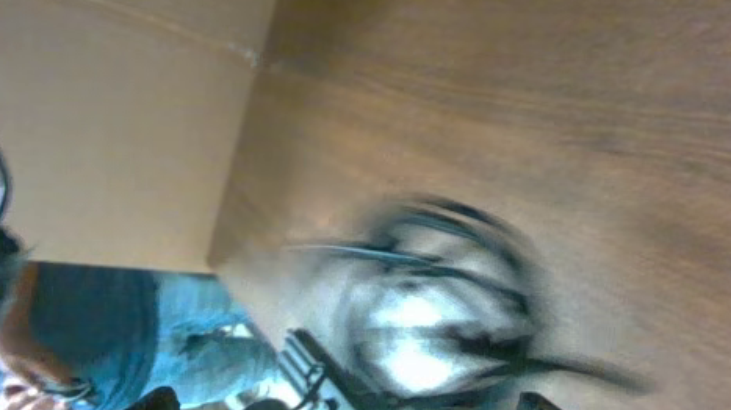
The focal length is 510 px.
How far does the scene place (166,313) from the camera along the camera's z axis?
1087 millimetres

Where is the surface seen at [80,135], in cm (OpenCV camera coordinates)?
(-44.0, -10.7, 77.3)

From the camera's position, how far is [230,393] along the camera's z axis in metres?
1.21

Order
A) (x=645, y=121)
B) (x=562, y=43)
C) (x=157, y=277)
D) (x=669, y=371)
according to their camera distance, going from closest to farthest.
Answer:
(x=669, y=371), (x=645, y=121), (x=562, y=43), (x=157, y=277)

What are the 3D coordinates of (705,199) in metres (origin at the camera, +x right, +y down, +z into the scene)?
(0.219, -0.003, 0.334)

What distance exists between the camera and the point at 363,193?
2.002 ft

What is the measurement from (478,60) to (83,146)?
24.24 inches

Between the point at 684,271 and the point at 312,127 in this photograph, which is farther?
the point at 312,127

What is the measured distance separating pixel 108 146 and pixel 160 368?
0.54 m

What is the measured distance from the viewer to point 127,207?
845 millimetres

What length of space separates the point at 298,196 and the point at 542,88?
1.267ft

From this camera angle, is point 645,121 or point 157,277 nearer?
point 645,121

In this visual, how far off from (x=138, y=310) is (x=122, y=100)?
46.8 cm

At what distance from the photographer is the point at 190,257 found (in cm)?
93.8

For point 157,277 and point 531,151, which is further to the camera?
point 157,277

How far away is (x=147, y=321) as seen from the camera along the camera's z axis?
1058 mm

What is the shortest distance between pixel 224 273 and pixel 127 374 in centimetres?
35.6

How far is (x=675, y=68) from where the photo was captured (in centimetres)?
36.2

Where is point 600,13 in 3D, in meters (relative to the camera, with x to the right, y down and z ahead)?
(0.185, -0.151, 0.413)

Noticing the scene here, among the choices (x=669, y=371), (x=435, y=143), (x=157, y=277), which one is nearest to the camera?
(x=669, y=371)

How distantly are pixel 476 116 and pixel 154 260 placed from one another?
2.173 feet

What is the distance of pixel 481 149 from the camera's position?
0.48 metres

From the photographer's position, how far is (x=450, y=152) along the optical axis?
514mm
